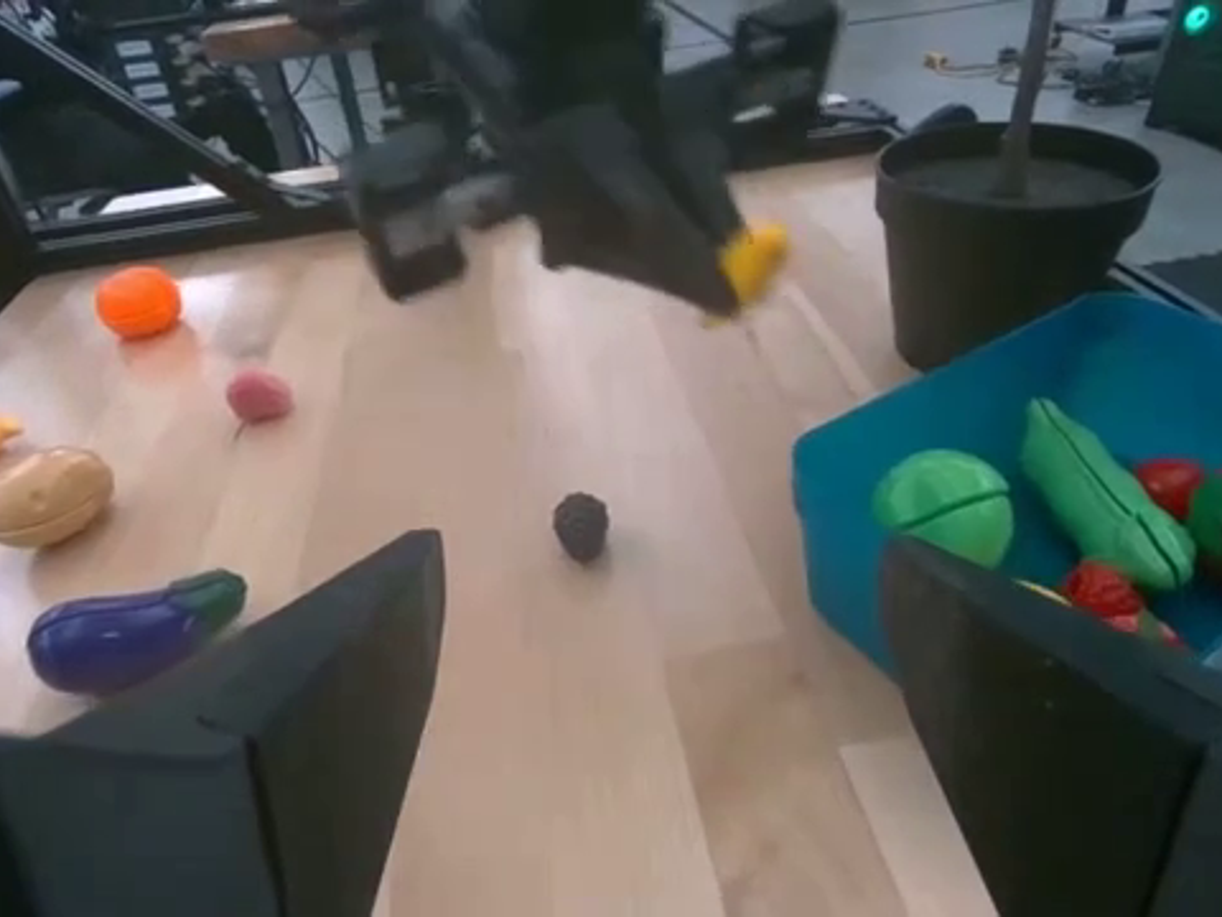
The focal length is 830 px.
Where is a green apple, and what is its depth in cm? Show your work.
Pixel: (940, 500)
Endpoints: (885, 475), (1014, 523)
Apparent size = sqrt((1014 - 885)^2 + (523 - 475)^2) = 138 px
True size: about 4.6 cm
Depth = focal length * true size / apparent size = 830 * 4.6 / 138 = 27.7 cm
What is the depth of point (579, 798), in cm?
26.3
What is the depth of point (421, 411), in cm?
44.8
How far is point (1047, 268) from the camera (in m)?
0.360
